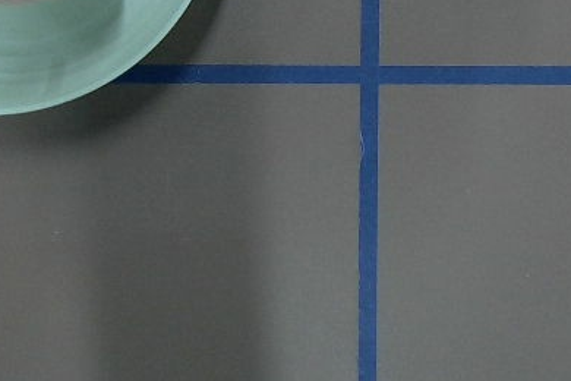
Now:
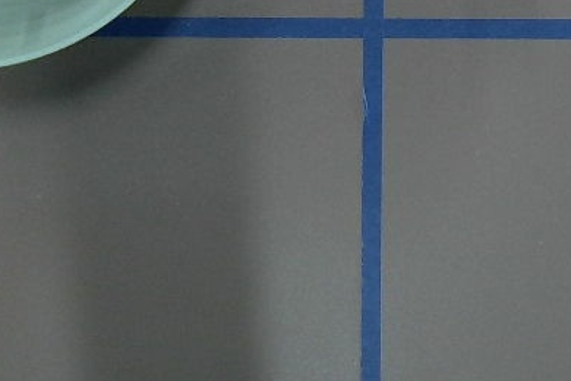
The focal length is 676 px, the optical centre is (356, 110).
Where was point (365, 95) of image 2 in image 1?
[362, 137]
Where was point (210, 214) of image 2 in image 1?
[216, 249]
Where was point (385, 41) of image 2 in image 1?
[381, 87]
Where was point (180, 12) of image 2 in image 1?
[191, 60]
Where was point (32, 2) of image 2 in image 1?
[55, 51]
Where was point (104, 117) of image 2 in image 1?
[119, 158]
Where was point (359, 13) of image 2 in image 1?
[356, 61]
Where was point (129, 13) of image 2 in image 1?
[146, 61]
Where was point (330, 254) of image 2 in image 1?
[329, 287]
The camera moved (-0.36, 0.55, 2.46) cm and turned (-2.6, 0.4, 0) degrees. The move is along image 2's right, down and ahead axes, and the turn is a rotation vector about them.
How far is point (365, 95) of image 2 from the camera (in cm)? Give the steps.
Match in image 1: (362, 137)
Lens distortion: small
With the camera's turn undone = (362, 137) rotated by (2.6, -0.4, 0) degrees = (357, 106)
Parallax in y = 106 - 95 = 11 px
Pixels from centre = 106 - 110 = -4 px
Depth = (focal length × move down - pixels from centre × move ahead) / parallax = (676 × 0.55 - (-4) × 2.46) / 11 = (371.8 - (-9.84)) / 11 = 381.64 / 11 = 34.7 cm
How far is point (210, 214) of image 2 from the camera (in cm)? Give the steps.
Match in image 1: (216, 249)
Lens distortion: small
With the camera's turn undone = (216, 249) rotated by (2.6, -0.4, 0) degrees = (212, 217)
Parallax in y = 217 - 214 = 3 px, too small to triangulate
Estimated depth ≈ 34.5 cm
